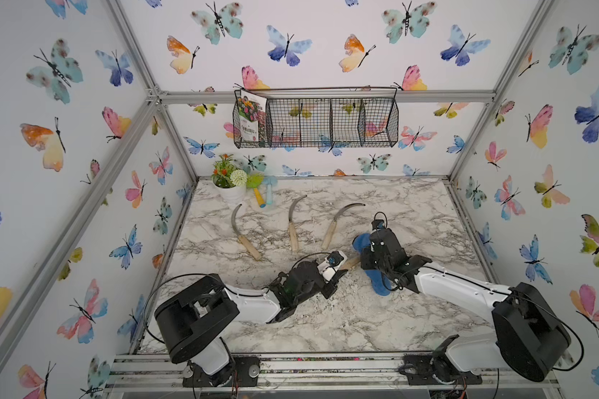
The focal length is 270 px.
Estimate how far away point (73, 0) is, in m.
0.653
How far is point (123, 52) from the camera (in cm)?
81.2
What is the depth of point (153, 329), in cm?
83.3
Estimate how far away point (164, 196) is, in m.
1.057
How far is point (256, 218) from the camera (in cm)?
109.2
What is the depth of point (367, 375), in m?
0.751
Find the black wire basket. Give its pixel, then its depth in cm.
(369, 115), 98.6 cm
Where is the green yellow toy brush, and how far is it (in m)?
(254, 182), 1.197 m
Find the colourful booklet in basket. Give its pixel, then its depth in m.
(251, 108), 0.891 m
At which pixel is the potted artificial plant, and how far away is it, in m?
(229, 180), 1.023 m
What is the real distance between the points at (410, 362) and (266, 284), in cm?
48.8
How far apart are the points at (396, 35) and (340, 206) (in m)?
0.619
